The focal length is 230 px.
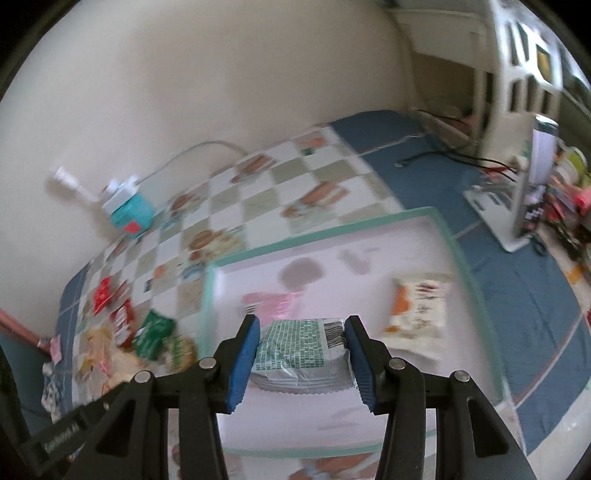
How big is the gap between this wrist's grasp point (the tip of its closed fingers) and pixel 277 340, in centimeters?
2.7

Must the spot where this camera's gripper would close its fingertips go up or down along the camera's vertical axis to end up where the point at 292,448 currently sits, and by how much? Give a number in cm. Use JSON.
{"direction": "down", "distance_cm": 14.7}

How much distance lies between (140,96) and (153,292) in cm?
39.3

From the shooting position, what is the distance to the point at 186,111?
34.8 centimetres

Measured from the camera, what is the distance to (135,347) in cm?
23.5

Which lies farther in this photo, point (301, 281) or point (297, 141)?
point (297, 141)

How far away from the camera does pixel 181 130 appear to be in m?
0.375

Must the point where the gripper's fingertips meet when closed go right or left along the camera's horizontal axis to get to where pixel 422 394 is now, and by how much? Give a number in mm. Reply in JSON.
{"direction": "right", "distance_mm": 38}

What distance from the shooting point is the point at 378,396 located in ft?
0.203

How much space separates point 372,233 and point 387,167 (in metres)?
0.146

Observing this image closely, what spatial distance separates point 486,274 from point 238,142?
0.513 meters

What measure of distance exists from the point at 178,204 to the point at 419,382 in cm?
53.2

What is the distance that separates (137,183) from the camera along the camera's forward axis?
1.250 ft

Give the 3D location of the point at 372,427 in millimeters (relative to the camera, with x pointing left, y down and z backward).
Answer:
(-67, 153, -159)

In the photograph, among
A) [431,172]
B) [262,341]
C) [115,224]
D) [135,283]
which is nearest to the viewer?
[262,341]

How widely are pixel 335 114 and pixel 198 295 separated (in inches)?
18.84

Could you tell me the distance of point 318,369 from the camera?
0.308 ft

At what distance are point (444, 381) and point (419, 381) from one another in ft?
0.049

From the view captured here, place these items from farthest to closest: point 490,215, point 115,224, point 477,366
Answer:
point 115,224 > point 490,215 > point 477,366

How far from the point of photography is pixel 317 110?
0.432 meters

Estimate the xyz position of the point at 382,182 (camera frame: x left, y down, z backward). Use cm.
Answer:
(-12.5, -11.7, -31.1)

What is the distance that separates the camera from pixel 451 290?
202mm

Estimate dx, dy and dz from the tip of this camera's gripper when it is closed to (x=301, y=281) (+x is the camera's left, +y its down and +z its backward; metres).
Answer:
(-0.002, -0.012, -0.133)

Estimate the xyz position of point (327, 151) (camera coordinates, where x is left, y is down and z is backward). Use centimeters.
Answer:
(-5.2, -20.3, -38.9)

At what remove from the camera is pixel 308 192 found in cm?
34.1

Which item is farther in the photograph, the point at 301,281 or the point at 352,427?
the point at 301,281

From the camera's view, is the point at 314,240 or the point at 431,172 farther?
the point at 431,172
